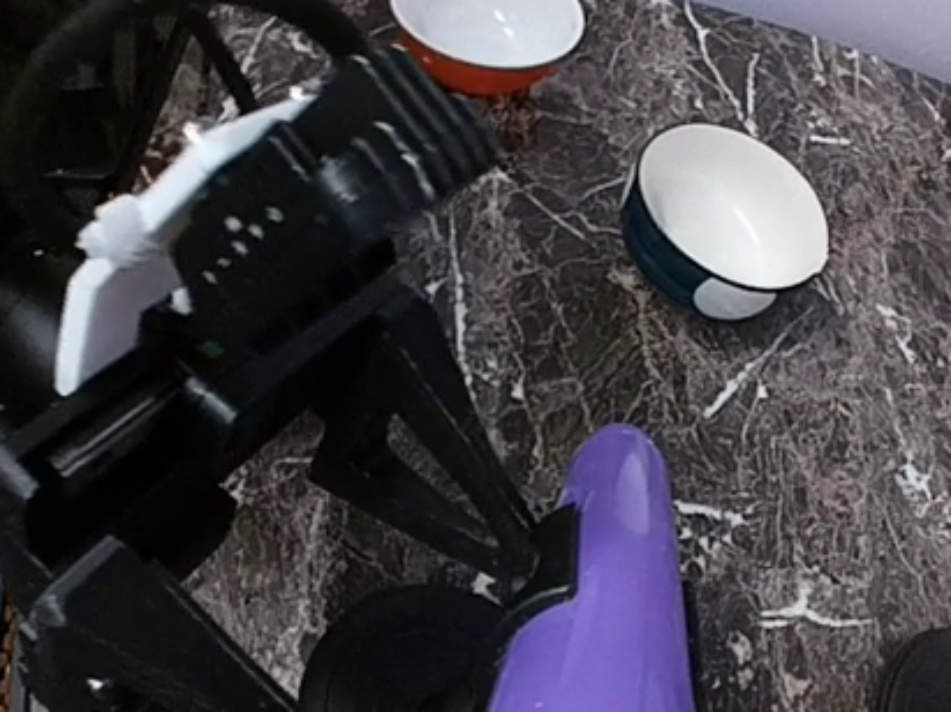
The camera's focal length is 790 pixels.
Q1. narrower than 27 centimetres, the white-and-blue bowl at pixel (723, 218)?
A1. yes

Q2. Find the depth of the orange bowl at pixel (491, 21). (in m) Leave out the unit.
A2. 0.455

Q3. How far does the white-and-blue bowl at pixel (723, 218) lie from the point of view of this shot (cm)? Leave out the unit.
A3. 42.9

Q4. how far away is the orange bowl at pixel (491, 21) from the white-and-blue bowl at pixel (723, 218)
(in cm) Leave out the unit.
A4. 19.5

